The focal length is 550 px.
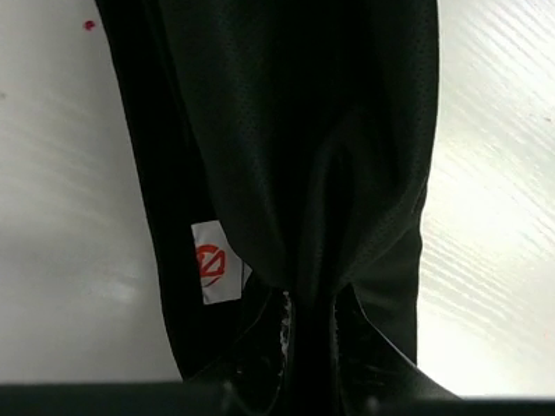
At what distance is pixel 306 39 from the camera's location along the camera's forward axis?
129 millimetres

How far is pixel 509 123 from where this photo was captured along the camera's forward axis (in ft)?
0.762

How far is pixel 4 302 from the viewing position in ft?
0.528

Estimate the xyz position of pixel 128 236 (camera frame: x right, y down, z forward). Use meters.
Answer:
(-0.045, 0.009, 0.172)

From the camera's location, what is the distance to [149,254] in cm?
17.6

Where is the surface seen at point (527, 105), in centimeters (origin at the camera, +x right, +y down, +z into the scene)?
(11.1, -4.6, 23.5)

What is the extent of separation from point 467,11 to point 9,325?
193 millimetres

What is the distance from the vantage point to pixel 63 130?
0.514 ft

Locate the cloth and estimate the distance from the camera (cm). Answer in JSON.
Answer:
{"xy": [285, 90], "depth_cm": 12.7}

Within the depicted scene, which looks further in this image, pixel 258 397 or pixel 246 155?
pixel 246 155

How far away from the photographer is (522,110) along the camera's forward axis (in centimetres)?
23.4

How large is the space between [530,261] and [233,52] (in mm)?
204

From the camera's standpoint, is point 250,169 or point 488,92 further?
point 488,92

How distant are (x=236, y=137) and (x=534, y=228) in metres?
0.191

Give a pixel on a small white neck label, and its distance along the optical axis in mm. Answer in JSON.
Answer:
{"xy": [219, 265], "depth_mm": 178}

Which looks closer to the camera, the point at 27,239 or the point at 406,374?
the point at 406,374

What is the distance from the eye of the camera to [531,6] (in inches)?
8.72

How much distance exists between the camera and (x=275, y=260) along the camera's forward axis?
126mm
